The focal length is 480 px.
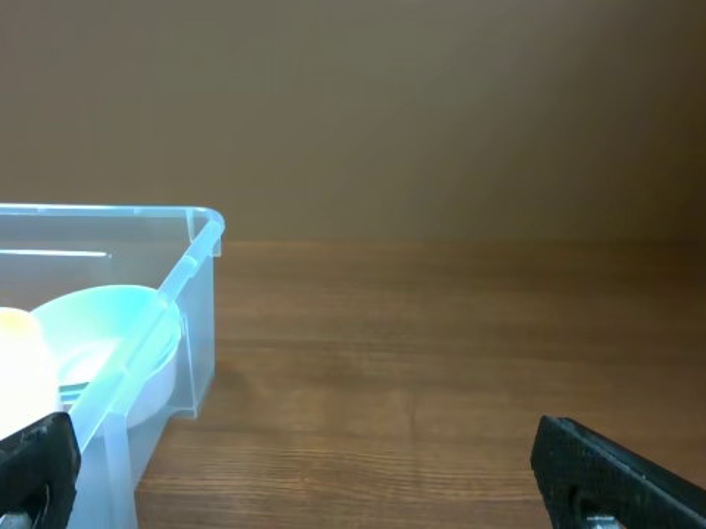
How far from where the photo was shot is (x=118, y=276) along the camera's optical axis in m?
0.38

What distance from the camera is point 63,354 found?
358mm

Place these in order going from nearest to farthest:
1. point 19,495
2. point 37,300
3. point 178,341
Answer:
point 19,495 < point 178,341 < point 37,300

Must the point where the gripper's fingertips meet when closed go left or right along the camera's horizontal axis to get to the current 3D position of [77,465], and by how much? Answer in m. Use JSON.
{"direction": "left", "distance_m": 0.048}

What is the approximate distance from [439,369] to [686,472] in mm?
174

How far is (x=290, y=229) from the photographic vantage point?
2.068ft

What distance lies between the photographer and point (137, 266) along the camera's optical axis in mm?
375

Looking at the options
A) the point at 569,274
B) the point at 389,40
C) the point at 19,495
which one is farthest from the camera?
the point at 569,274

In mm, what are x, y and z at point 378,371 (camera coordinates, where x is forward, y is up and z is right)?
(405, -90, 21)

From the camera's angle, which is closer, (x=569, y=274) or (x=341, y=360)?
(x=341, y=360)

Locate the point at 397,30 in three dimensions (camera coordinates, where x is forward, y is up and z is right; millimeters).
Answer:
(524, 257, 48)

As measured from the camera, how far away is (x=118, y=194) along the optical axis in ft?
1.95

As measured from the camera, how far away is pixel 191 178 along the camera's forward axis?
23.21 inches

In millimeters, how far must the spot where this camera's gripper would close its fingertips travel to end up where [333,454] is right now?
251

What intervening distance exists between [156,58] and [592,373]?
1.781 feet

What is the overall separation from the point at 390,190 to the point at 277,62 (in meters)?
0.20

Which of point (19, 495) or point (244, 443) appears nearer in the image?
point (19, 495)

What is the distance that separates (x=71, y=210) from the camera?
35.7 centimetres

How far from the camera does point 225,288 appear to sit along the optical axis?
0.52 m

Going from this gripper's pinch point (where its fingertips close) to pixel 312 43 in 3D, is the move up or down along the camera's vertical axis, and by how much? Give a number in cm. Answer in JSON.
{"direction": "up", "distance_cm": 28.0}

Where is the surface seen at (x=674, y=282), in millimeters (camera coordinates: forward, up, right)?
(563, -21, 362)

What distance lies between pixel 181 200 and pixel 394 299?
1.003 feet

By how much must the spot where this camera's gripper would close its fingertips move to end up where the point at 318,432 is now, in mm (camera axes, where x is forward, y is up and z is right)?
(248, -87, -18)

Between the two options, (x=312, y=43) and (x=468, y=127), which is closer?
(x=312, y=43)

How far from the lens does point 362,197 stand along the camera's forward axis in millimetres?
615

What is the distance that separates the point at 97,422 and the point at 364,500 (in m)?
0.18

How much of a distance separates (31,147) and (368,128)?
16.37 inches
